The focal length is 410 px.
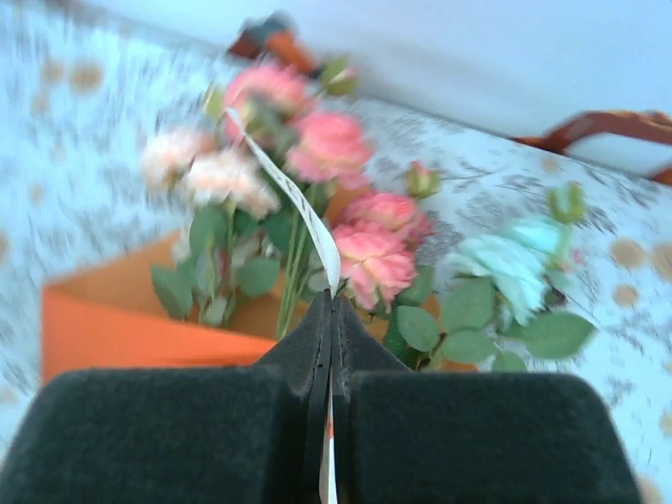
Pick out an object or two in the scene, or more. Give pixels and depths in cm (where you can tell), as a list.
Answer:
- flowers [374,260]: 29.8 cm
- ribbon [303,215]

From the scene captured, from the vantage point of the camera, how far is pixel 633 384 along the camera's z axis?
13.45 inches

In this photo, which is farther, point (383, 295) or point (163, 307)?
point (163, 307)

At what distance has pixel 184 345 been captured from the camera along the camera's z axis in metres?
0.309

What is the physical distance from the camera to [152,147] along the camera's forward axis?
0.343m

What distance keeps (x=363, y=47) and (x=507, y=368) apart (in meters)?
0.302

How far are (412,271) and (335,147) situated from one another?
0.109m

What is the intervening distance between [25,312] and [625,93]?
0.553 m

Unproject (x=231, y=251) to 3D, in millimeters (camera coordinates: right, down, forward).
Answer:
(-87, 1, 336)

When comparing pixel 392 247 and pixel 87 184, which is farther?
pixel 87 184

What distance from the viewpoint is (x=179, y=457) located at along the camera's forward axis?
3.0cm

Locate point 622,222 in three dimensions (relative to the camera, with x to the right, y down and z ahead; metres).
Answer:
(0.262, -0.026, 0.377)

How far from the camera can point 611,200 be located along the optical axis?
1.255ft

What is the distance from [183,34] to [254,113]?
0.224 m

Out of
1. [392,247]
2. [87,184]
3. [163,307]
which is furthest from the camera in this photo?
[87,184]

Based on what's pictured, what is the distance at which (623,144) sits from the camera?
0.370 metres

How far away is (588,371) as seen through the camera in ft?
1.136

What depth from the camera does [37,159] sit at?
1.396 feet
